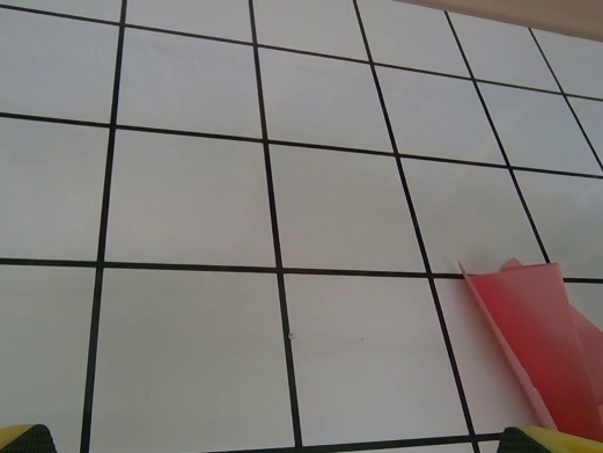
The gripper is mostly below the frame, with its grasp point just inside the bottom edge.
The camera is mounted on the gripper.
In this image, the pink paper seen at (x=581, y=385) sits on the gripper's right.
Moving straight along its axis, the tool tip reaches the level of the pink paper seen at (x=581, y=385) after 13.9cm.
